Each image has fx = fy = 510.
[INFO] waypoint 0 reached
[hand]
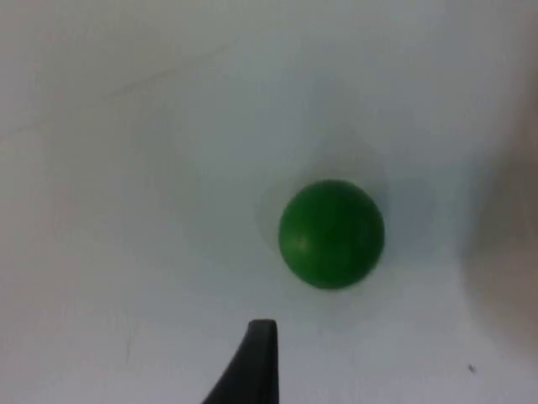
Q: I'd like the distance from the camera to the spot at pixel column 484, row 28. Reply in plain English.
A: The image puts the spot at pixel column 484, row 28 at a depth of 244mm.
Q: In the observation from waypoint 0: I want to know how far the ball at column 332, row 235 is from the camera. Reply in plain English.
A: Looking through the camera, the ball at column 332, row 235 is about 192mm away.
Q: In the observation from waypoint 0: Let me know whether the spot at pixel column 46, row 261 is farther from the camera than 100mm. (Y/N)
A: Y
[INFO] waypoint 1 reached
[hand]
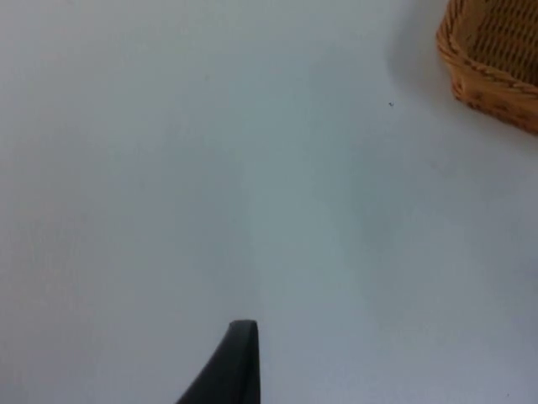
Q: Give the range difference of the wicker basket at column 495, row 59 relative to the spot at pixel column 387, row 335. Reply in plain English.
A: The extra depth of the wicker basket at column 495, row 59 over the spot at pixel column 387, row 335 is 72mm.
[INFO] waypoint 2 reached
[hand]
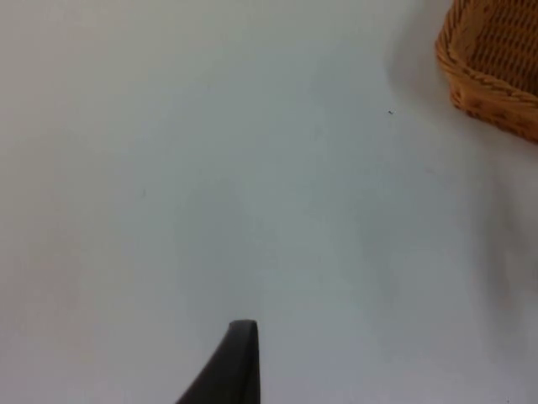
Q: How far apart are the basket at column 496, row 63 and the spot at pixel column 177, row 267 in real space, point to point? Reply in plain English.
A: Taking depth into account, the basket at column 496, row 63 and the spot at pixel column 177, row 267 are 319mm apart.
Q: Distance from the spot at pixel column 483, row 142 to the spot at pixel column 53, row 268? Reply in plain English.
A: The straight-line distance between the spot at pixel column 53, row 268 and the spot at pixel column 483, row 142 is 352mm.
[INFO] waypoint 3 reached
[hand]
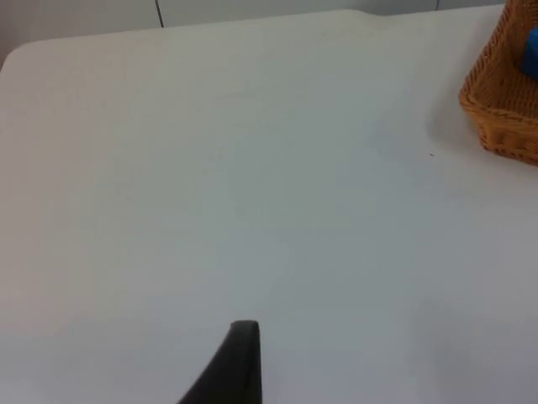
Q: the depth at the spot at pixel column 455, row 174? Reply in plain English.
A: In this image, the depth of the spot at pixel column 455, row 174 is roughly 534mm.
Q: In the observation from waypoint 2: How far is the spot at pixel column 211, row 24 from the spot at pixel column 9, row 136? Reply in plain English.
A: In the real scene, the spot at pixel column 211, row 24 and the spot at pixel column 9, row 136 are separated by 192mm, point to point.
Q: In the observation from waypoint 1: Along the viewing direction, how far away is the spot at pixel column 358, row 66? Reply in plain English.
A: The camera's distance to the spot at pixel column 358, row 66 comes out to 445mm.
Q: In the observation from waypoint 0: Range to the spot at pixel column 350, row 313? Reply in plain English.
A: The depth of the spot at pixel column 350, row 313 is 231mm.
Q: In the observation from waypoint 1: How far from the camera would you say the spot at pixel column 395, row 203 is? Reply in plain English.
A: The z-distance from the camera to the spot at pixel column 395, row 203 is 403mm.
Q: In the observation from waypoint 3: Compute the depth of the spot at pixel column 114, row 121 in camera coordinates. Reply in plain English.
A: The image puts the spot at pixel column 114, row 121 at a depth of 620mm.
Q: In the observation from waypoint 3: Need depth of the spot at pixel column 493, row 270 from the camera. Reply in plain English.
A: Along the camera's viewing axis, the spot at pixel column 493, row 270 is 457mm out.
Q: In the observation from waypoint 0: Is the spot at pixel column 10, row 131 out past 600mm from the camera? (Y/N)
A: N
